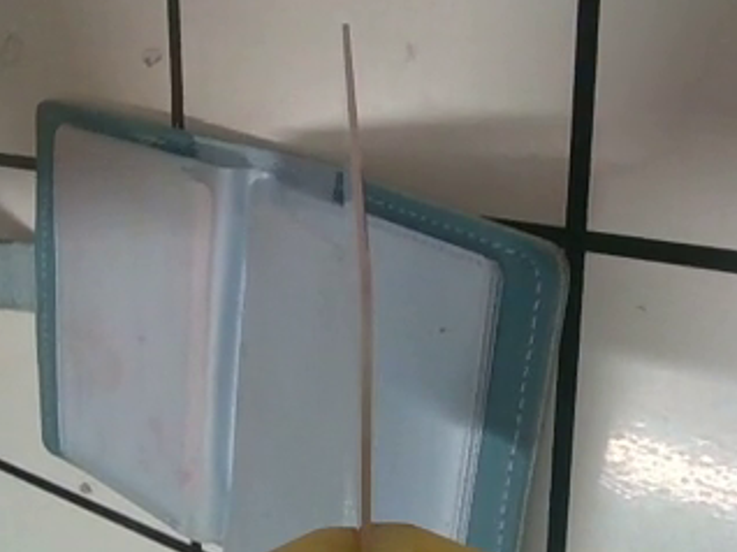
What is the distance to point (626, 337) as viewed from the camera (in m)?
0.165

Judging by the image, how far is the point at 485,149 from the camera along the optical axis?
173mm

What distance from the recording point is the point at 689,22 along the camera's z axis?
147mm

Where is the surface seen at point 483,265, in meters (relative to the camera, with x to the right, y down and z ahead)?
(0.020, -0.002, 0.160)

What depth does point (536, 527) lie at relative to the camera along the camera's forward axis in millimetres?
185

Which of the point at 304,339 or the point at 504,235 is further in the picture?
the point at 304,339

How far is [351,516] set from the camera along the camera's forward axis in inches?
7.72

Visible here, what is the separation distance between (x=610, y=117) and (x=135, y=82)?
119mm

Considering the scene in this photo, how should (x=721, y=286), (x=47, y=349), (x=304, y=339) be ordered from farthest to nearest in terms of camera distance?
(x=47, y=349) > (x=304, y=339) > (x=721, y=286)

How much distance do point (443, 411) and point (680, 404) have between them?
0.042 meters

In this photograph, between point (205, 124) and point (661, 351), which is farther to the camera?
point (205, 124)

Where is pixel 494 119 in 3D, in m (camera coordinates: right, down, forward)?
(0.023, -0.029, 0.170)

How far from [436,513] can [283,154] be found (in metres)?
0.081

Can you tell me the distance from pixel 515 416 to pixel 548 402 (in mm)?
15

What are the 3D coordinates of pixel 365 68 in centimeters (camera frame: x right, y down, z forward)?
(-0.1, -4.2, 18.4)

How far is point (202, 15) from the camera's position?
0.670 ft

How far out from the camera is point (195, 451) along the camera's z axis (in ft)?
0.749

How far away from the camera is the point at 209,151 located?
209mm

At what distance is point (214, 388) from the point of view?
0.219 m

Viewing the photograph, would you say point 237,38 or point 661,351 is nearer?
point 661,351

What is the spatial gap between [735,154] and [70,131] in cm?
16.2

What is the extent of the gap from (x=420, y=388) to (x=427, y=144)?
47 mm

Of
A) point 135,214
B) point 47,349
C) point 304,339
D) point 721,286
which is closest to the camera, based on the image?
point 721,286
